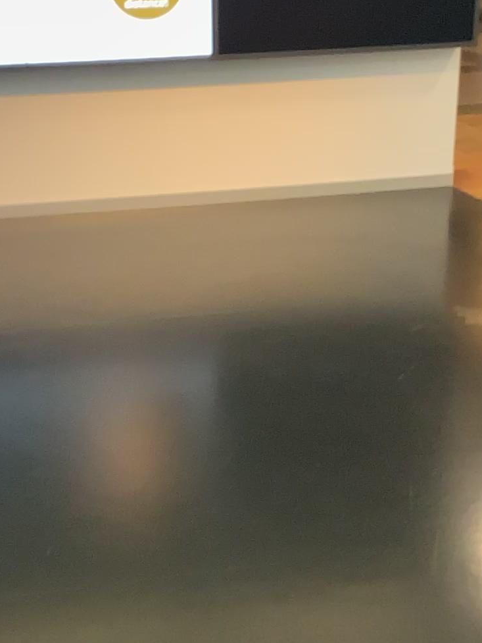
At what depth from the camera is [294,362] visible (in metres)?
3.97

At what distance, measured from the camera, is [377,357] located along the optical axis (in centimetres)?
403

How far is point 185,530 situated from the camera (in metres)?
2.87

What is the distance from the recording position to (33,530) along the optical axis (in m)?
2.85

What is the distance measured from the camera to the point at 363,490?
10.1ft

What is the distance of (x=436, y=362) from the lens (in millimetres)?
3986

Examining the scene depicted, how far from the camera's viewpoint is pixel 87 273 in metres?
4.92

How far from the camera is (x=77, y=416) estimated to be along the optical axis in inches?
139
